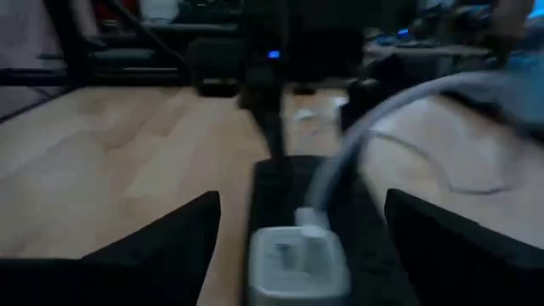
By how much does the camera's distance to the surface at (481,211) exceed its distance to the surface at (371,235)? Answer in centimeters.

5.1 cm.

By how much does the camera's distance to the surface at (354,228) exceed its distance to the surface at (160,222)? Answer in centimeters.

11.7 cm.

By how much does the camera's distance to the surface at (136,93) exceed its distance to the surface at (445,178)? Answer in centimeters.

22.4 cm.

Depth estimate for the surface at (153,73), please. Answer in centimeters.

56.5 cm.

